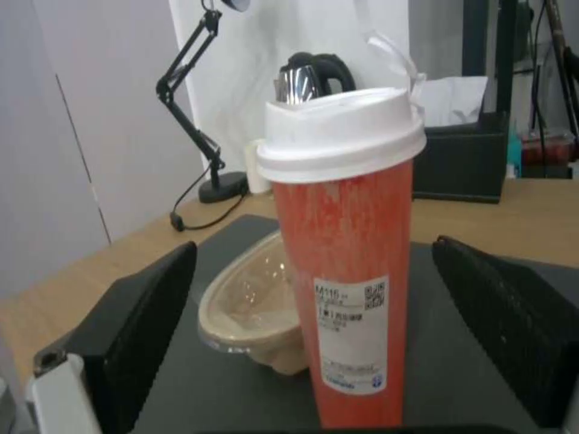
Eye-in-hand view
**What's the depth to the spot at pixel (x=47, y=117) (inches)? Answer in a sentence.**
The spot at pixel (x=47, y=117) sits about 37.6 inches away.

**Give a pixel on the cup, and its distance along the optical axis in inches. If something is missing from the image, reply "NOT_FOUND".**
(x=347, y=260), 5.4 inches

